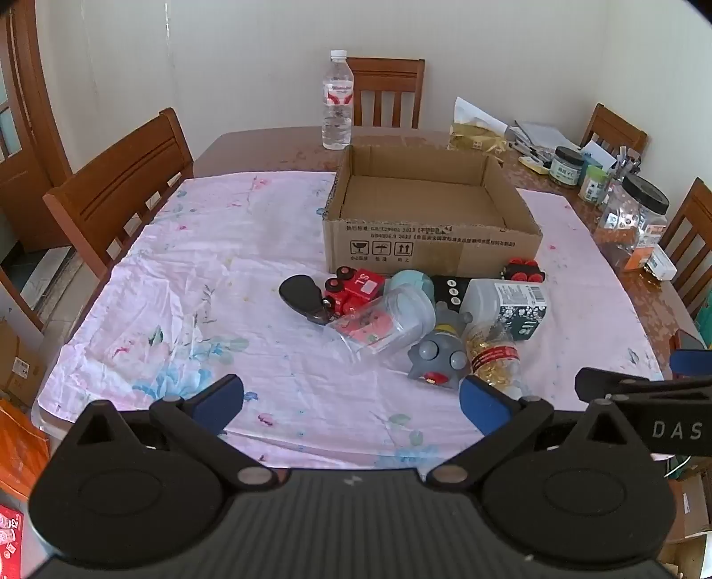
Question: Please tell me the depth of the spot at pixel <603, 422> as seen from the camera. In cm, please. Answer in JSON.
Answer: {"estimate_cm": 7.1}

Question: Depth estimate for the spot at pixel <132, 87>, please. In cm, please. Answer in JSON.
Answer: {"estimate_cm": 111.3}

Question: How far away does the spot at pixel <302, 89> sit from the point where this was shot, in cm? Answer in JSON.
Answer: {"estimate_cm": 122.6}

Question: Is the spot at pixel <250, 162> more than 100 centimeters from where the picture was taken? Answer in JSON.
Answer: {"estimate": false}

